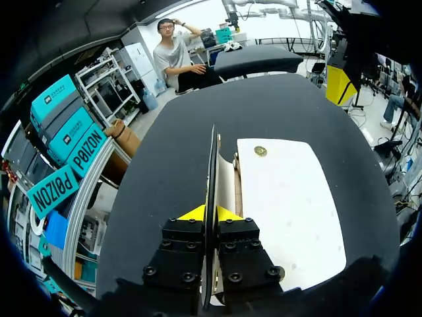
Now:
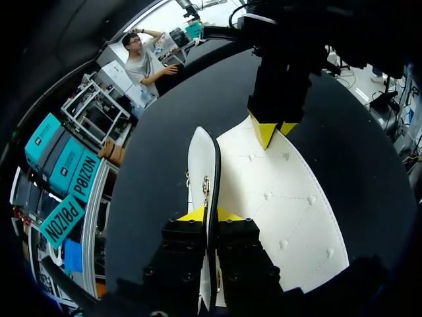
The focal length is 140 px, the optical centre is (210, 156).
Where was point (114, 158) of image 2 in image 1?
[121, 140]
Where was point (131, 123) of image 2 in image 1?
[139, 109]
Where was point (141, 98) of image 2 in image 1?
[155, 86]
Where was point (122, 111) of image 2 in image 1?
[133, 95]
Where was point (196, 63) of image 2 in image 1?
[227, 69]
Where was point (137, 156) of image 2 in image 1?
[162, 146]
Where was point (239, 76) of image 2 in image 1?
[279, 99]
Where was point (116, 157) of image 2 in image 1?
[124, 139]
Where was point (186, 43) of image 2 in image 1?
[213, 45]
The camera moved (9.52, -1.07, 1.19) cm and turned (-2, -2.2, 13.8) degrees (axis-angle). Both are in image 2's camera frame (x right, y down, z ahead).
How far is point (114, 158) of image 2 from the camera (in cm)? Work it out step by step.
Match in image 1: (121, 140)
Lens distortion: too large to triangulate
Estimated depth ≈ 83.4 cm
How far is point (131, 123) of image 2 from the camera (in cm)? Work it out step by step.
Match in image 1: (139, 109)
Lens distortion: too large to triangulate
Estimated depth ≈ 317.0 cm
